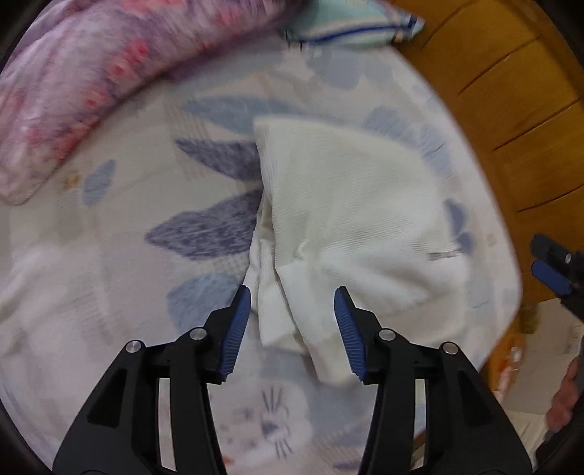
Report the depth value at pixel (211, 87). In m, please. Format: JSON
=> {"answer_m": 0.290}
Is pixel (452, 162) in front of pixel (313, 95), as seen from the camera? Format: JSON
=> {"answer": false}
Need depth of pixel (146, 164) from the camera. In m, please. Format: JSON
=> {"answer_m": 0.246}
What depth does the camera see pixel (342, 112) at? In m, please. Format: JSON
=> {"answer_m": 0.339}
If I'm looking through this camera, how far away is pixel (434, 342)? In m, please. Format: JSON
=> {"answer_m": 0.237}
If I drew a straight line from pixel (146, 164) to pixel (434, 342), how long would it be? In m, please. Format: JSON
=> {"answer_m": 0.465}
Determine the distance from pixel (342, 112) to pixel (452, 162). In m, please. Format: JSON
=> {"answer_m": 0.286}
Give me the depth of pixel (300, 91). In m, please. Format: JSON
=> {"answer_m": 0.328}
